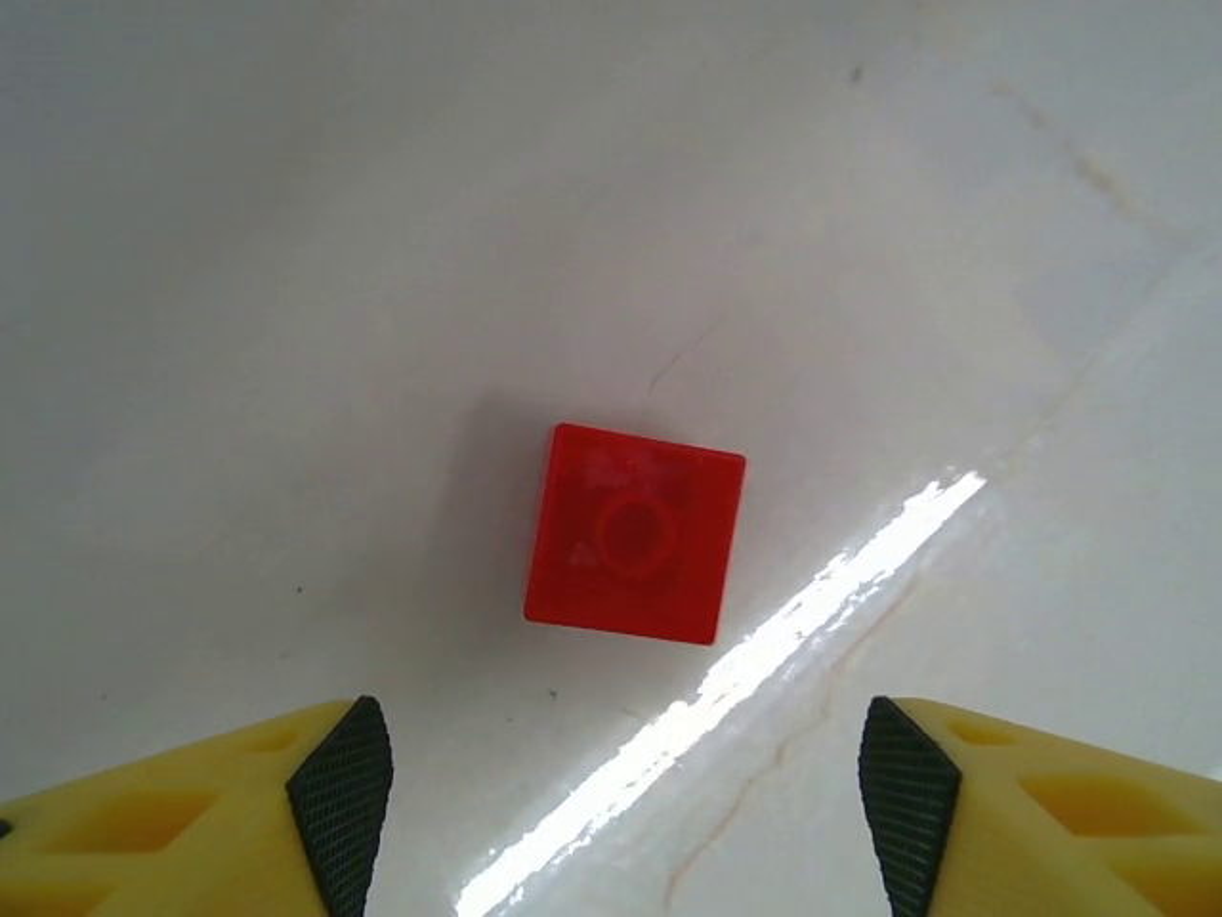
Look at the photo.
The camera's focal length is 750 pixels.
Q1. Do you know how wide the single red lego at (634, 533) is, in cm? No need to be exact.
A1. About 3 cm.

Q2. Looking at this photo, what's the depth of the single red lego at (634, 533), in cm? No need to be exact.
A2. About 12 cm.

